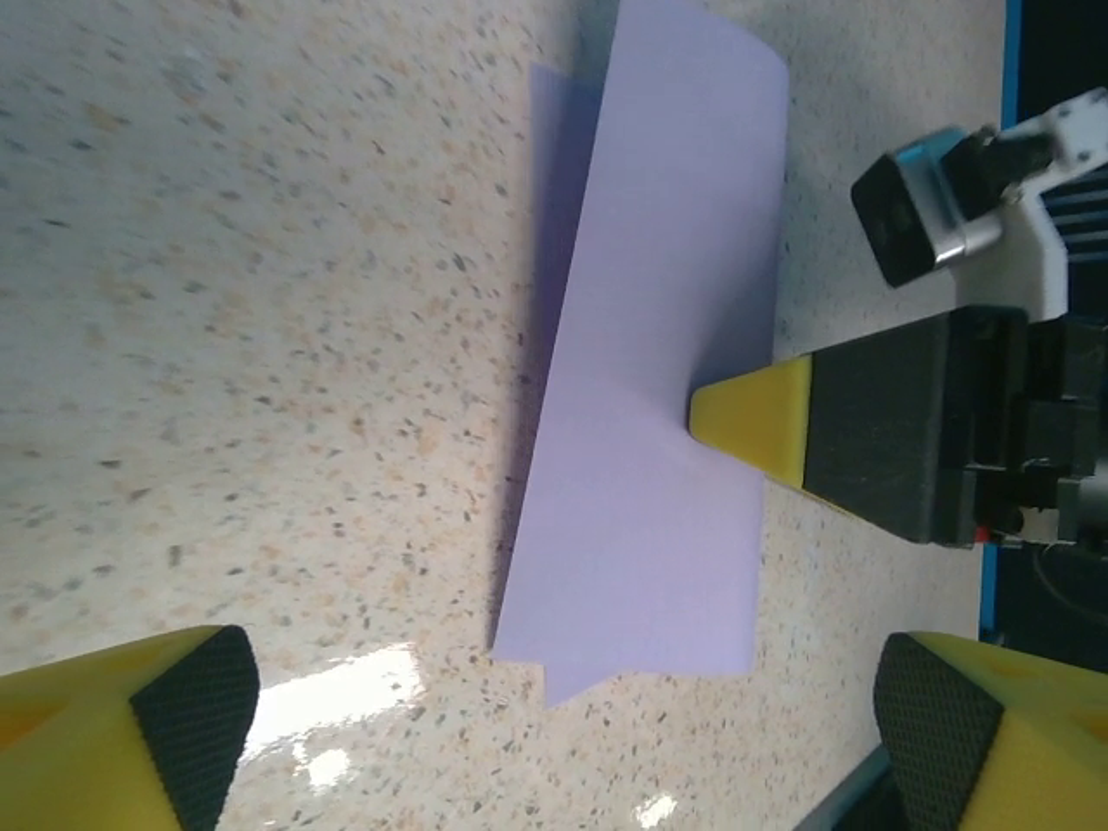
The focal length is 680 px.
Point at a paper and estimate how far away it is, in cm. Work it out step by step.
Location: (632, 575)
Endpoints: (619, 670), (746, 33)
Apparent span = √((746 - 619)² + (670 - 33)²) = 650 px
Actual span ≈ 21.8 cm
Depth = focal length × actual span / apparent span = 680 × 21.8 / 650 = 22.8 cm
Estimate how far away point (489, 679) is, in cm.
19.4
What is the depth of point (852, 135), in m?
0.359
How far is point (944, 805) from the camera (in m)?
0.077
